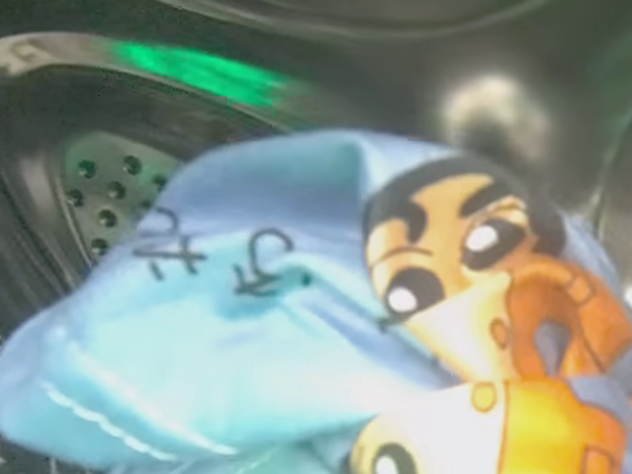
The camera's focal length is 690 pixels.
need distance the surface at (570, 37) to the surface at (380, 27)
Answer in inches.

Looks like 3.4 inches.

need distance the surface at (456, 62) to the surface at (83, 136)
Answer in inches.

Looks like 6.9 inches.

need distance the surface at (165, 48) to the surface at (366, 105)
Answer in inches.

Looks like 3.5 inches.

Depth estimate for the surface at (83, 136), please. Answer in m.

Roughly 0.381 meters.

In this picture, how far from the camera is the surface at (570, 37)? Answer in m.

About 0.320 meters.

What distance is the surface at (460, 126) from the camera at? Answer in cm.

Depth: 34.6 centimeters.

